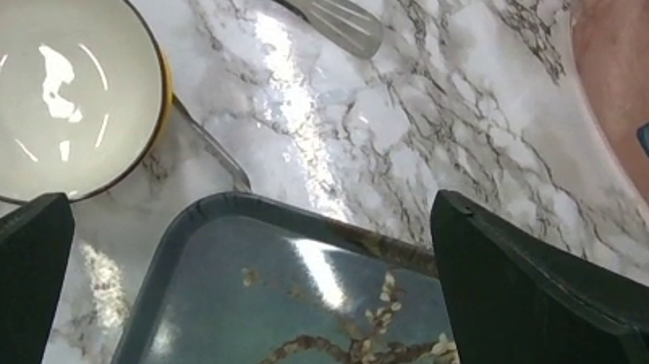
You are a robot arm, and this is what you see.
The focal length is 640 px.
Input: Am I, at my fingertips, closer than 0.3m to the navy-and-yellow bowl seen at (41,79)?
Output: yes
